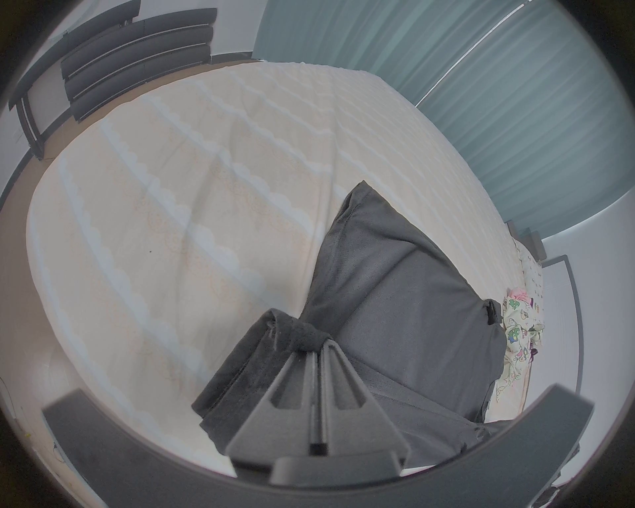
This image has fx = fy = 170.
farther from camera: the point at <317, 124> than the point at <352, 287>?
=> yes
Can you tell me which is farther away, the point at <354, 305> or the point at <264, 303>?
=> the point at <354, 305>
What's the depth to the point at <409, 198>?
=> 27.3 cm
Please determine how far apart the point at <317, 124> and the point at <352, 287> are.
=> 26.3 cm
Estimate how far from the lens the point at <287, 121> is.
=> 22.4 cm
